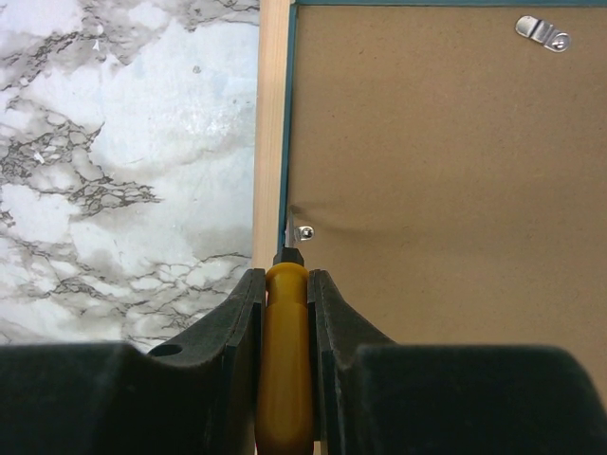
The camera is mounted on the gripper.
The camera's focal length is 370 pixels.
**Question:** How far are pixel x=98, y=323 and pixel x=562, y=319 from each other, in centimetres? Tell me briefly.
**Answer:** About 29.7 centimeters, straight-line.

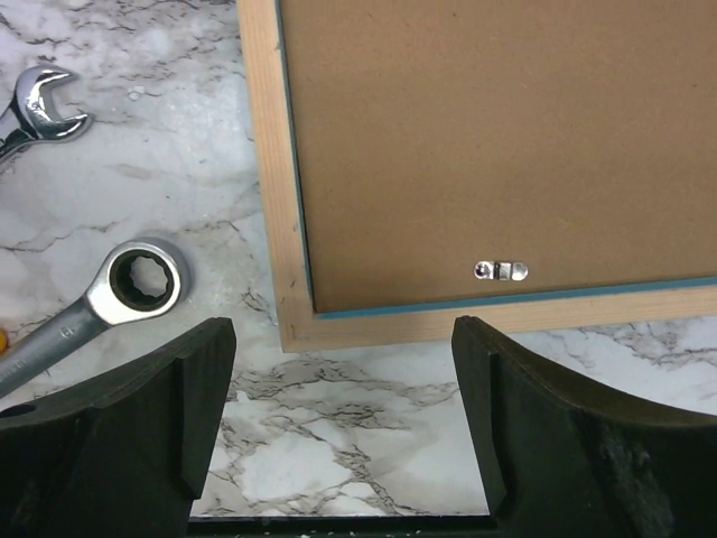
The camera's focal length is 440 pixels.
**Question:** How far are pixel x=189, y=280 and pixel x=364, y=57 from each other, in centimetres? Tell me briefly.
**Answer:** About 12.5 centimeters, straight-line.

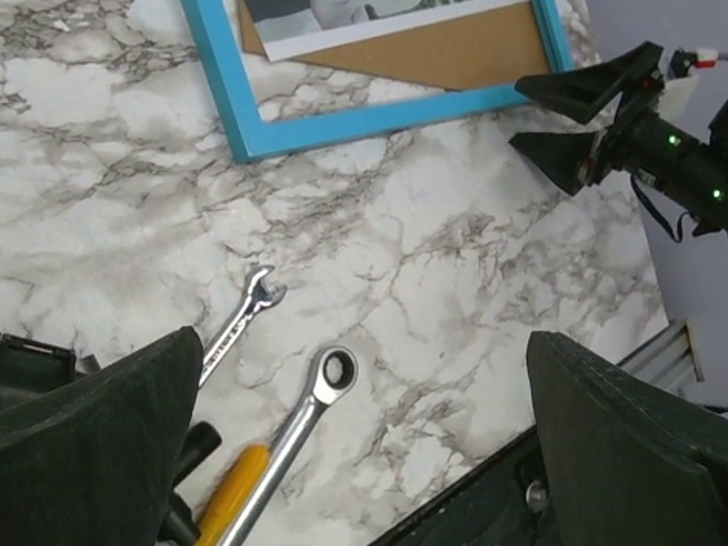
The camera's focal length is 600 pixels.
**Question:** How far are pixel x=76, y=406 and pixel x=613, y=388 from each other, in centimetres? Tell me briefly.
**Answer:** About 8.8 centimeters, straight-line.

